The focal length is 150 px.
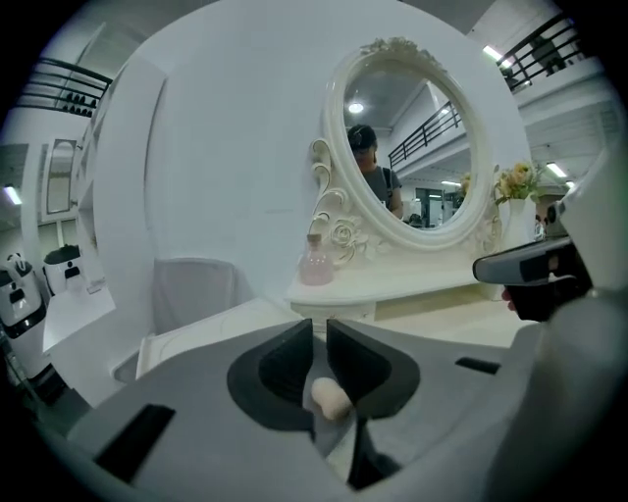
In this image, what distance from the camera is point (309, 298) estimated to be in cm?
25.9

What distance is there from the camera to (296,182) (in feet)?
1.226

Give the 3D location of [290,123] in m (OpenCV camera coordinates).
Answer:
(-0.069, -0.349, 0.339)

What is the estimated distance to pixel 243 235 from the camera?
0.413 metres

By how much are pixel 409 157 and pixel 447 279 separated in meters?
6.044

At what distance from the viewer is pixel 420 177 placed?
432.2cm

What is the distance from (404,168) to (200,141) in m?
6.195

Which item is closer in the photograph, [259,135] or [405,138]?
[259,135]

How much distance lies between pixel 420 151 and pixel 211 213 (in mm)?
5837

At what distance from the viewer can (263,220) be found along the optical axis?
1.314 feet

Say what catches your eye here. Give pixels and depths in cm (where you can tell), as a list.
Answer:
- mirror (412, 147)
- bottle (315, 265): 30.6 cm

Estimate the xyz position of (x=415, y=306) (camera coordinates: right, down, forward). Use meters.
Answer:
(0.259, 0.152, 0.327)

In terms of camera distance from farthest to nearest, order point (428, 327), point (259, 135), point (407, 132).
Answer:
point (407, 132) > point (259, 135) > point (428, 327)

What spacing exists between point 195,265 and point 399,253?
0.637 meters

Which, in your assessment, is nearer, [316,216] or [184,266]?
[316,216]

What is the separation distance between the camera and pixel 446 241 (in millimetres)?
326

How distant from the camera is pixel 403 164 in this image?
4620 millimetres

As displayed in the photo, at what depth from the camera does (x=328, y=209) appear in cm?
34.7
